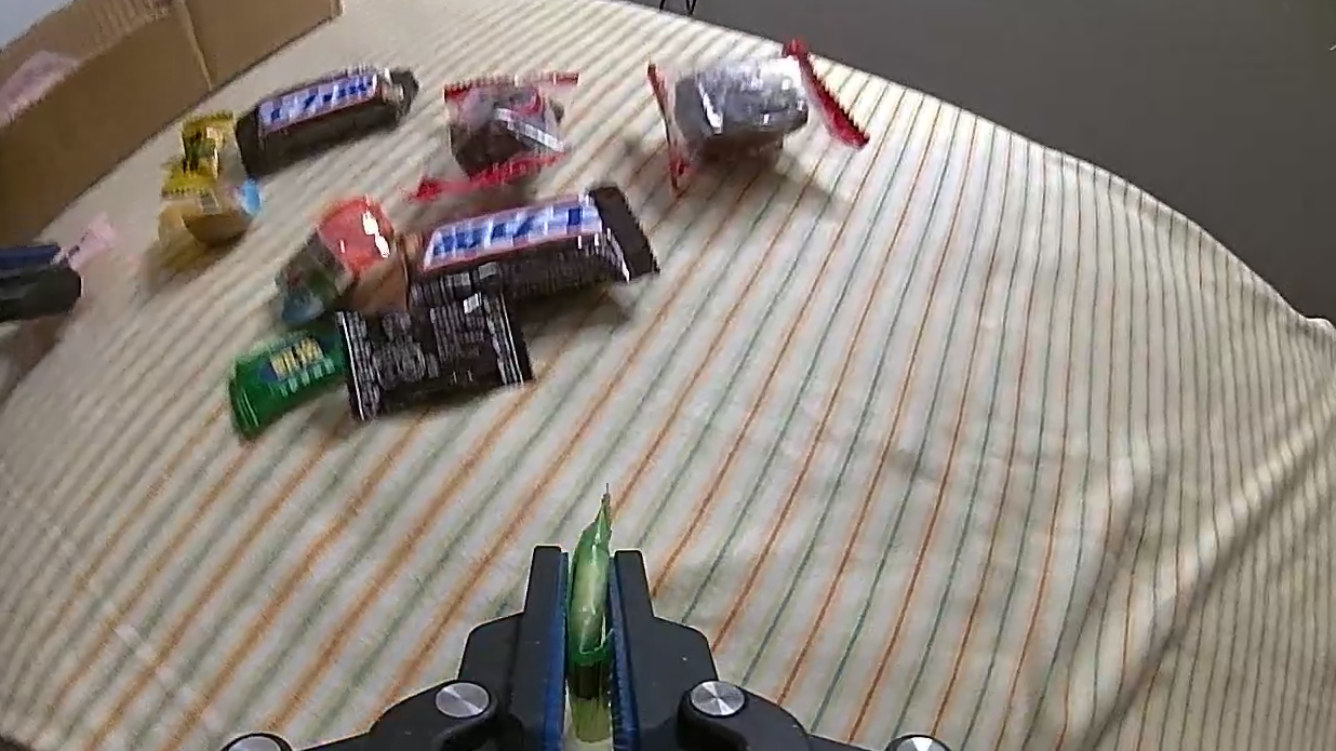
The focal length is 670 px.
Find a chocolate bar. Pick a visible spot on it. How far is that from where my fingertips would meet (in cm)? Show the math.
Where the fingertips would meet: pixel (583, 583), depth ≈ 12.9 cm
Chocolate bar: pixel (575, 242), depth ≈ 18.8 cm
Forward = object depth − fingertip depth = 18.8 − 12.9 = 5.9 cm
Right of the fingertips ≈ -0.2 cm
Down from the fingertips ≈ -8.2 cm
Total distance = √(forward² + right² + down²) = √(5.9² + (-0.2)² + (-8.2)²) = 10.1 cm
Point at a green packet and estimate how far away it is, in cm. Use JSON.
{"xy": [299, 364], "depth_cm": 18.1}
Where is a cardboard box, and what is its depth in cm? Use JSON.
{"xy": [197, 13], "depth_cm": 25.1}
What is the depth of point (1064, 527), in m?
0.146
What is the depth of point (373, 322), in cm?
17.8
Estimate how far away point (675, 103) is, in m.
0.221
